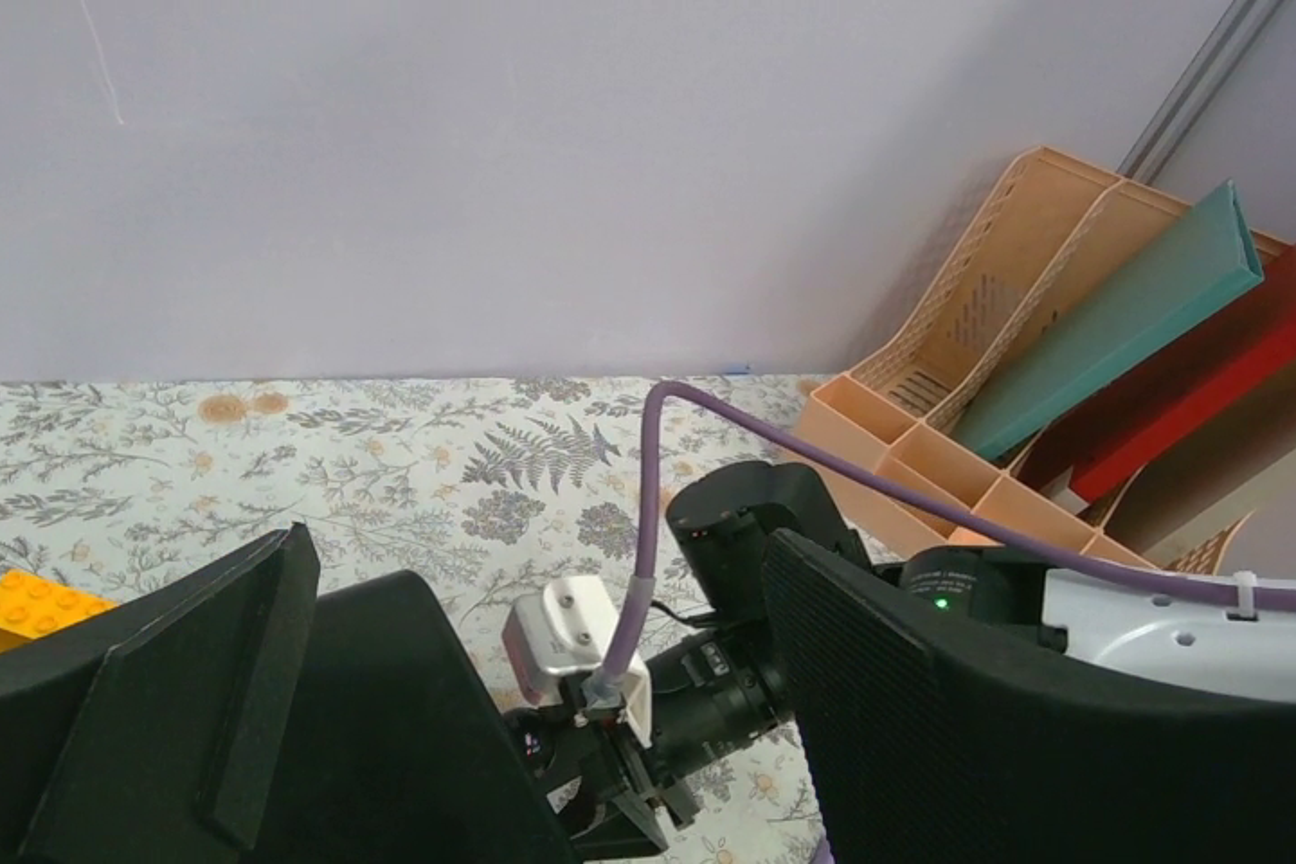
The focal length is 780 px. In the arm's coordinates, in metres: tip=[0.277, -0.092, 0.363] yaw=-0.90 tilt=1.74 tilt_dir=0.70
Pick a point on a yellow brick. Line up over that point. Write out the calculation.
Yellow brick: pixel (29, 607)
Going straight down, the gripper lands: below the image
Offset right in the image ≈ -0.217 m
Offset up in the image ≈ 0.138 m
Image right, in the arm's axes = (cos(yaw), sin(yaw)) = (cos(-0.90), sin(-0.90)) = (0.622, -0.783)
Image up, in the arm's axes = (-sin(yaw), cos(yaw)) = (0.783, 0.622)
Move = offset right · image right + offset up · image up = -0.217 · (0.622, -0.783) + 0.138 · (0.783, 0.622) = (-0.027, 0.256) m
Goal = tip + move = (0.277, -0.092) + (-0.027, 0.256) = (0.250, 0.164) m
Length of the move = √((-0.027)² + 0.256²) = 0.257 m
Lined up before moving (within 0.02 m)? 0.257 ≥ 0.02, so no
